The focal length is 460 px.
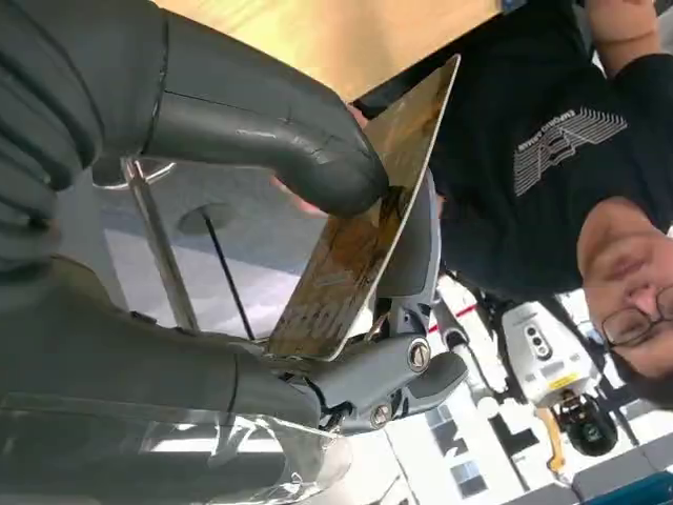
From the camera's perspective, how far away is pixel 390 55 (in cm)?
57.4

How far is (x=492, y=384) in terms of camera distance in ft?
5.717

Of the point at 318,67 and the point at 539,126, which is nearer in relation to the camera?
the point at 318,67

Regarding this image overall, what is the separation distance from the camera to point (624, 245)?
2.042 feet

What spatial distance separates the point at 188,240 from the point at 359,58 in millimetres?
2179

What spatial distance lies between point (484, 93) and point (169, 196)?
165.5 centimetres

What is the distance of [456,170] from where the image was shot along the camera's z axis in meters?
0.826

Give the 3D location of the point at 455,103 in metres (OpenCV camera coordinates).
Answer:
(0.224, -0.278, 0.836)

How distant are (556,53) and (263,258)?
2.636 m

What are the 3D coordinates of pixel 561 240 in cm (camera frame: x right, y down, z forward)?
(36.6, -2.0, 71.3)

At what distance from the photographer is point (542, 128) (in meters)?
0.758

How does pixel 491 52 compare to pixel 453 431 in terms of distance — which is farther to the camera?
pixel 453 431

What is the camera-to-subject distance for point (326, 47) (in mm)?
520

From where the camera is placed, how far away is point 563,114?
747 millimetres

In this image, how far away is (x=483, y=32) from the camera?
0.830 metres

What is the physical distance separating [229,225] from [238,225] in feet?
0.177

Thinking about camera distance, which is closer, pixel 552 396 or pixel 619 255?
pixel 619 255
